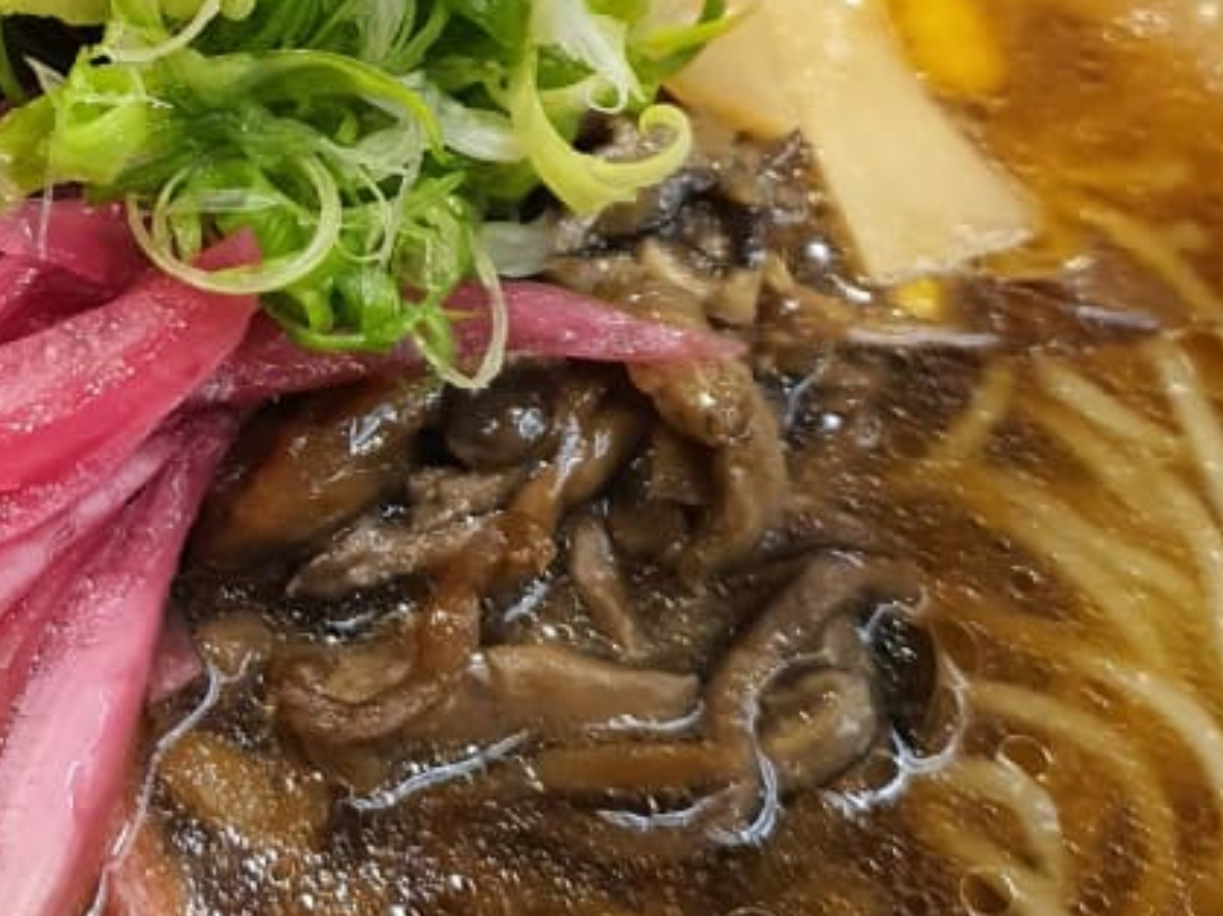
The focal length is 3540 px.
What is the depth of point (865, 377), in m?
0.278
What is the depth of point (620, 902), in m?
0.247
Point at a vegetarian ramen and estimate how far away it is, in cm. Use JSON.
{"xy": [316, 421], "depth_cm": 25.1}
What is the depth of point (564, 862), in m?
0.249
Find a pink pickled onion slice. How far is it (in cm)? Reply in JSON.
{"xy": [39, 783], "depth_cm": 24.1}
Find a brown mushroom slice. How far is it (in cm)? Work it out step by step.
Position in the image: (558, 698)
Edges: (424, 716), (701, 695)
Size in pixels = √((701 − 424)² + (716 − 695)²) = 278 px
Physical size ≈ 2.0 cm
Depth = focal length × physical size ÷ size in pixels = 3540 × 2.0 ÷ 278 = 25.5 cm
